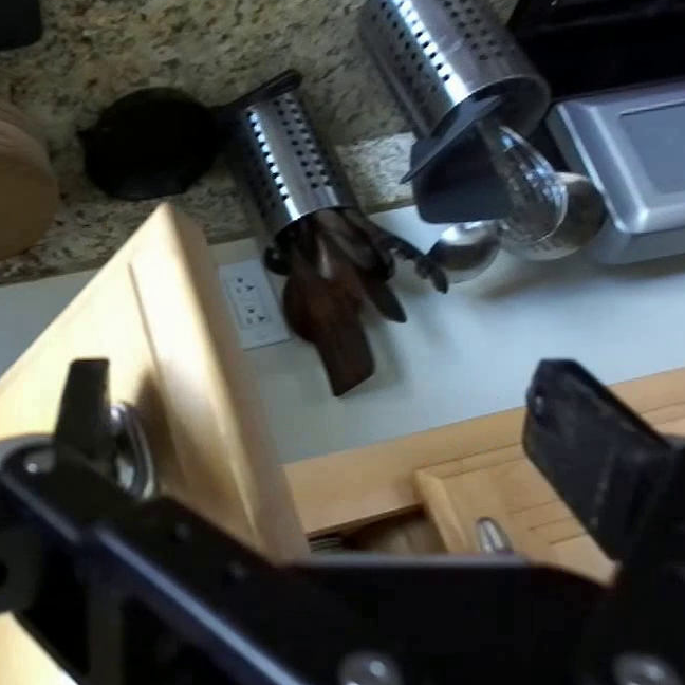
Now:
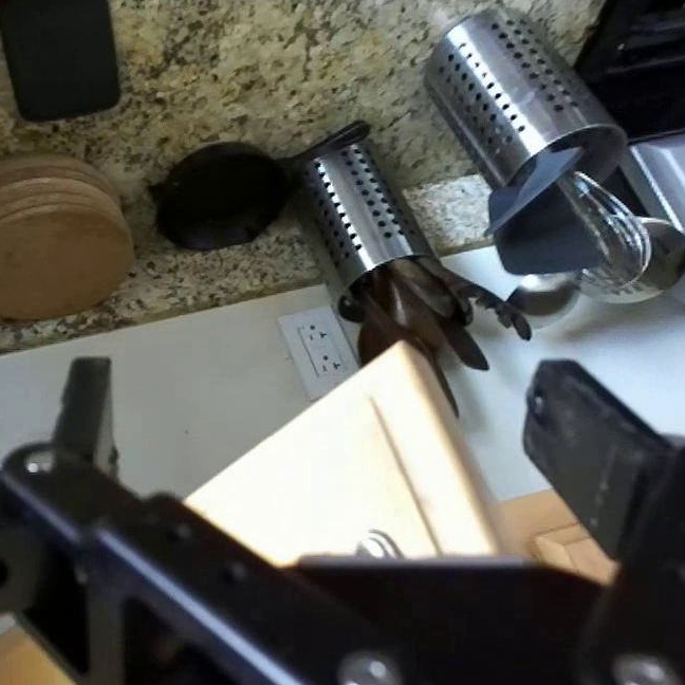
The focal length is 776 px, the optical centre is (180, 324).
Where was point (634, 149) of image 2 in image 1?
[562, 106]
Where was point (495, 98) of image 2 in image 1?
[423, 47]
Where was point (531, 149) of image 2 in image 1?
[454, 98]
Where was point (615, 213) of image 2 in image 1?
[535, 168]
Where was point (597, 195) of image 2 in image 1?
[521, 150]
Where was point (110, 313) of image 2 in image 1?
[35, 261]
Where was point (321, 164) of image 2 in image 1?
[253, 113]
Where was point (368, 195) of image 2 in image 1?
[297, 145]
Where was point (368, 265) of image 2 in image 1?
[293, 216]
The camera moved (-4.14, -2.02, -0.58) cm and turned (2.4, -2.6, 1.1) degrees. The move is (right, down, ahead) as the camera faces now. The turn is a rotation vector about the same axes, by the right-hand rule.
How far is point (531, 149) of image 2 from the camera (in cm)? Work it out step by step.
In image 1: (454, 98)
Lens distortion: small
Without the rotation = (454, 98) rotated by (-2.4, 2.6, -1.1) degrees = (487, 124)
Parallax in x = 487 - 531 = -44 px
Pixels from centre = 487 - 180 = 307 px
Depth = (focal length * move right - pixels from centre * move ahead) / parallax = (776 * (-4.14) - 307 * (-0.58)) / (-44) = (-3212.64 - (-178.06)) / (-44) = -3034.58 / (-44) = 69.0 cm
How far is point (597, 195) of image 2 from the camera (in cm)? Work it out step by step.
In image 1: (521, 150)
Lens distortion: small
Without the rotation = (521, 150) rotated by (-2.4, 2.6, -1.1) degrees = (558, 174)
Parallax in x = 558 - 597 = -39 px
Pixels from centre = 558 - 180 = 378 px
Depth = (focal length * move right - pixels from centre * move ahead) / parallax = (776 * (-4.14) - 378 * (-0.58)) / (-39) = (-3212.64 - (-219.24)) / (-39) = -2993.4 / (-39) = 76.8 cm
